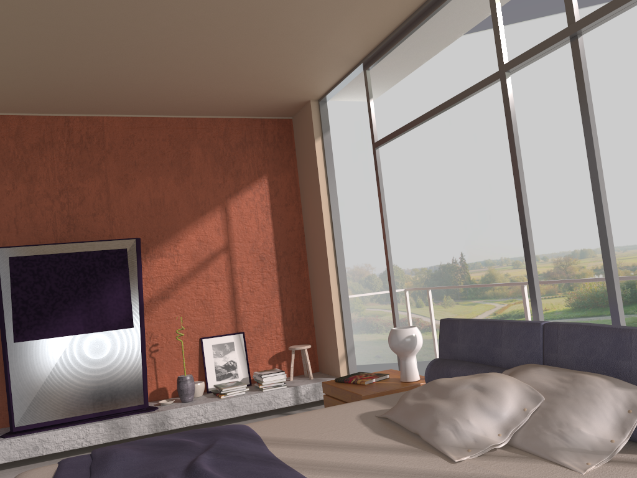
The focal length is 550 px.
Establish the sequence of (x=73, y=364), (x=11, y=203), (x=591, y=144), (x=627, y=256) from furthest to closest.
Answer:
(x=627, y=256)
(x=11, y=203)
(x=73, y=364)
(x=591, y=144)

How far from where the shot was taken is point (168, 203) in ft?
18.7

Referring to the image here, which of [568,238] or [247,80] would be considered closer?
[247,80]

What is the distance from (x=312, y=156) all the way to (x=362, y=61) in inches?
50.7

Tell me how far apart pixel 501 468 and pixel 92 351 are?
13.0 feet

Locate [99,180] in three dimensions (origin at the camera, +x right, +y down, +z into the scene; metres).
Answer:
(-2.17, -0.58, 5.46)

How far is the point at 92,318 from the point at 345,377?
8.10ft

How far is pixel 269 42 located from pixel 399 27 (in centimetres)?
101

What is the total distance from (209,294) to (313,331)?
1230mm

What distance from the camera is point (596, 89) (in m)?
20.5

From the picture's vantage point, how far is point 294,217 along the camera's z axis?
20.3 feet

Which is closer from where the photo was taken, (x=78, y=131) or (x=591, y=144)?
(x=591, y=144)

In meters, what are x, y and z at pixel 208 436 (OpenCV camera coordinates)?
(-0.52, 0.93, 2.59)

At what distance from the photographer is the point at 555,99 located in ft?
68.6

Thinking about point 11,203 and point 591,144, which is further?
point 11,203

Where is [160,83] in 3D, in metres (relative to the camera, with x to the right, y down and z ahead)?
(-1.40, -1.38, 4.91)

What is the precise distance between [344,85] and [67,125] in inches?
108

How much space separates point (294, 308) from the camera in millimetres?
6079

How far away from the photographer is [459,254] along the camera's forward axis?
21.7 m

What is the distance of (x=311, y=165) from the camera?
19.3 feet

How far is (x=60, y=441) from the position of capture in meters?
4.57

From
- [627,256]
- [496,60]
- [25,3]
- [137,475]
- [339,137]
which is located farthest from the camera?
[339,137]

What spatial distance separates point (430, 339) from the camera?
71.9 ft
